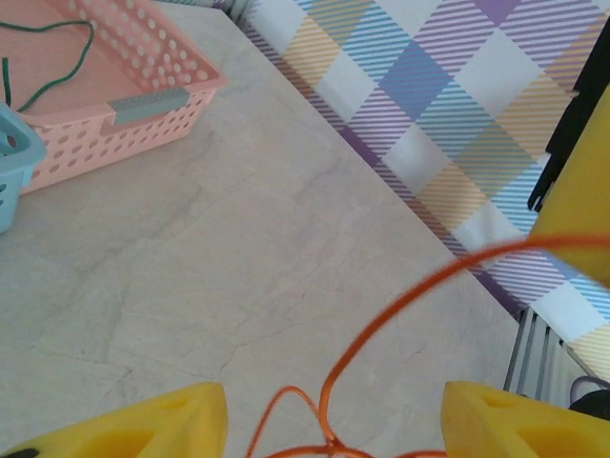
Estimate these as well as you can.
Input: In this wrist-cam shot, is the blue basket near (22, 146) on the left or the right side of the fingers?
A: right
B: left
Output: B
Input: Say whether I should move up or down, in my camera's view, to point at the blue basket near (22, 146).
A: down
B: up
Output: B
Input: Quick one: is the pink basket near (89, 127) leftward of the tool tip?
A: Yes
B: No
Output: A
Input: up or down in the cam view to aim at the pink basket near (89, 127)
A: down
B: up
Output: B
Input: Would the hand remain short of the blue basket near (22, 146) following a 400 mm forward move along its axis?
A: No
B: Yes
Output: A
